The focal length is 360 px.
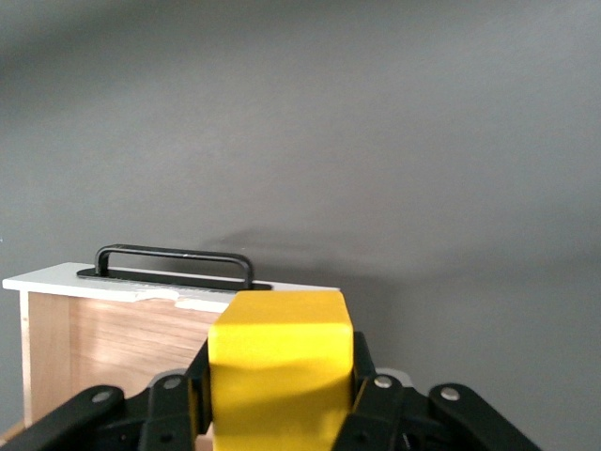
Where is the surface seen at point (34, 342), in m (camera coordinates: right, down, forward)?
(-0.277, 0.119, 0.371)

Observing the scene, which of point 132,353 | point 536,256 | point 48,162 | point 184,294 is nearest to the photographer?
point 184,294

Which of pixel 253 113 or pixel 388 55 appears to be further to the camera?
pixel 253 113

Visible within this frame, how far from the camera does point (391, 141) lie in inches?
17.28

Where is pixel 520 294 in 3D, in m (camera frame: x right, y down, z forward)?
(0.270, 0.084, 0.448)

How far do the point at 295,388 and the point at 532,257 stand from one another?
42.1 cm

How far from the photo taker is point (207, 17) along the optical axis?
44.5 cm

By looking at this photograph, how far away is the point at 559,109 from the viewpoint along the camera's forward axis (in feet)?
1.33

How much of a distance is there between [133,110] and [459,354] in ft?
1.76

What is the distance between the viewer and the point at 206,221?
1.617ft

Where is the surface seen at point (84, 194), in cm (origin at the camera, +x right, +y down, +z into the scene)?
(-31.2, -4.7, 51.3)

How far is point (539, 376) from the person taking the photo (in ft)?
1.52

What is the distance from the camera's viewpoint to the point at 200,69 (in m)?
0.46

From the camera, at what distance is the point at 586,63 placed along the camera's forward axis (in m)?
0.39

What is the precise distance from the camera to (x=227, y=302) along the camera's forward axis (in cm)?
31.8

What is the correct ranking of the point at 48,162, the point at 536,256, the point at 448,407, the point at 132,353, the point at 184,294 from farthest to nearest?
the point at 48,162
the point at 536,256
the point at 132,353
the point at 184,294
the point at 448,407

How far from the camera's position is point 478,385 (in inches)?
18.76

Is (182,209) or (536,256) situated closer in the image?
(536,256)

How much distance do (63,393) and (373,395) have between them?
1.488ft

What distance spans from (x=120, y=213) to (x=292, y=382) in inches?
18.33

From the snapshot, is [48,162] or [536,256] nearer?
[536,256]

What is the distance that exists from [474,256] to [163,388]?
42.2 centimetres

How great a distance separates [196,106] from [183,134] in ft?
0.13
